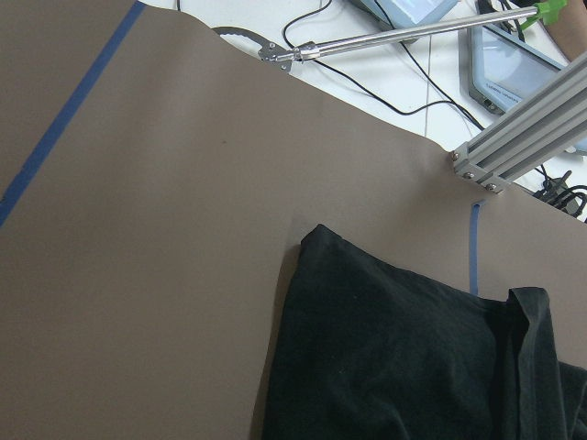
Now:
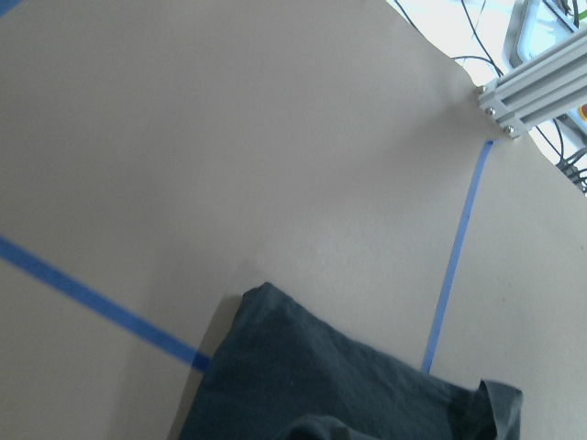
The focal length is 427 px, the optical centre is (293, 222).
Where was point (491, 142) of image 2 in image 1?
[477, 205]
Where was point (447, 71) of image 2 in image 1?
[415, 147]
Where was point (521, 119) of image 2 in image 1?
[500, 176]
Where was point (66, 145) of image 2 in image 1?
[67, 377]
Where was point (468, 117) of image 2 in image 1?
[448, 187]
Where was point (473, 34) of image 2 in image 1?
[428, 80]
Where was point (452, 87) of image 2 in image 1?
[425, 162]
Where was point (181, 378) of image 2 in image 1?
out of view
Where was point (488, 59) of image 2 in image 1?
[448, 100]
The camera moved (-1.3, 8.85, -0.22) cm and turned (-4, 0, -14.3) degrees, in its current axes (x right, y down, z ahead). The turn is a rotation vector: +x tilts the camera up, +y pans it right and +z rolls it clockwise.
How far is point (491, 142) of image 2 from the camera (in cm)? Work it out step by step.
In image 1: (477, 205)
Lens distortion: small
With the camera's turn undone = (477, 205) rotated by (4, 0, 14.3) degrees = (479, 222)
Shift in y = 222 - 142 = 80 px
Pixels from centre = 222 - 222 = 0 px
Depth = (focal length · move down - pixels from centre · move ahead) / shift = (427 · 8.85 - 0 · (-0.22)) / 80 = (3778.95 - 0) / 80 = 3778.95 / 80 = 47.2 cm
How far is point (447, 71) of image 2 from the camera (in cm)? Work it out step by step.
In image 1: (415, 147)
Lens distortion: small
With the camera's turn undone = (415, 147) rotated by (4, 0, 14.3) degrees = (435, 149)
Shift in y = 149 - 71 = 78 px
Pixels from centre = 149 - 222 = -73 px
Depth = (focal length · move down - pixels from centre · move ahead) / shift = (427 · 8.85 - (-73) · (-0.22)) / 78 = (3778.95 - 16.06) / 78 = 3762.89 / 78 = 48.2 cm
